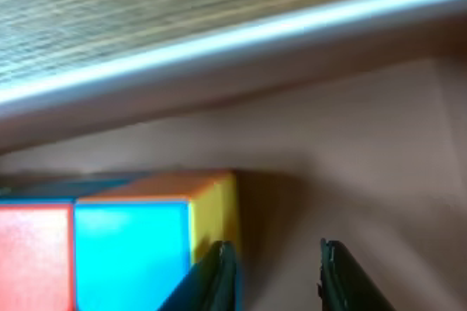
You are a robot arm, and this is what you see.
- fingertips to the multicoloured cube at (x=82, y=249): 40 millimetres.
